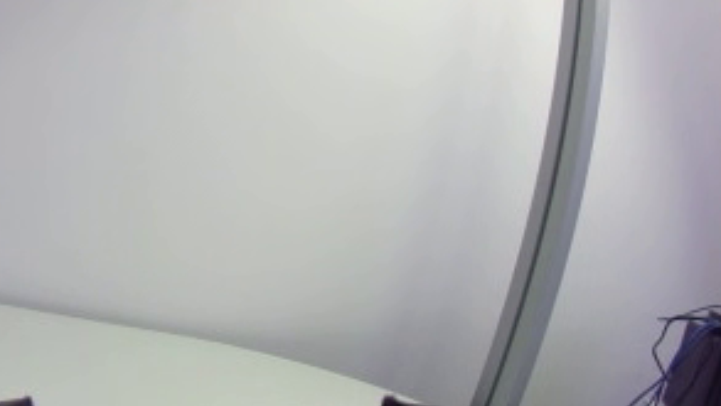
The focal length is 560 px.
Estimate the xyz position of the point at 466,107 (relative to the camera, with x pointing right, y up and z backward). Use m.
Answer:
(0.183, 0.162, -0.931)

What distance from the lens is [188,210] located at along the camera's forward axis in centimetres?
76.3

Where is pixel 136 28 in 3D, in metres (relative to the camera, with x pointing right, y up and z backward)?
(-0.296, 0.251, -0.707)

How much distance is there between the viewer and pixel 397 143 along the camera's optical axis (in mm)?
885

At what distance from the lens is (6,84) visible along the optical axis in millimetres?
640

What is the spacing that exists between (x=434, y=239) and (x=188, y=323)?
1.381 ft

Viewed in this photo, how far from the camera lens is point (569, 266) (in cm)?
105.6

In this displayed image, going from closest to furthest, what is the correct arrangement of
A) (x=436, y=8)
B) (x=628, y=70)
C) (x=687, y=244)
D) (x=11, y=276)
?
(x=11, y=276), (x=436, y=8), (x=628, y=70), (x=687, y=244)

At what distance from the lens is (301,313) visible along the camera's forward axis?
850 mm

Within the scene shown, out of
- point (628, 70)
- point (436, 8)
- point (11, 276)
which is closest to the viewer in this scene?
point (11, 276)

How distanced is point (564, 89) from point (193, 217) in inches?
21.71

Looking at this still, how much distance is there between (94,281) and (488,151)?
67.2 cm

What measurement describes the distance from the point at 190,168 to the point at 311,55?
245mm

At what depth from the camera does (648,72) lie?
110.1 cm

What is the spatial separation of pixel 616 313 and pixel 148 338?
3.165 feet

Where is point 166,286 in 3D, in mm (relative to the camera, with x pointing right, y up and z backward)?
(-277, -119, -761)

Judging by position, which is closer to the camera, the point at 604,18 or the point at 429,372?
the point at 604,18

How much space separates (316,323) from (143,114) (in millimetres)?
411

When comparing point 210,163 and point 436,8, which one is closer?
point 210,163

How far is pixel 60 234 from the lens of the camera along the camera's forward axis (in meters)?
0.692

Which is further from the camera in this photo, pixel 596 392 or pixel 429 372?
pixel 596 392

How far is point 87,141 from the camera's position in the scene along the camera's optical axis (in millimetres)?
696

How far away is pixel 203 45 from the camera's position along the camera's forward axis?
2.452 feet
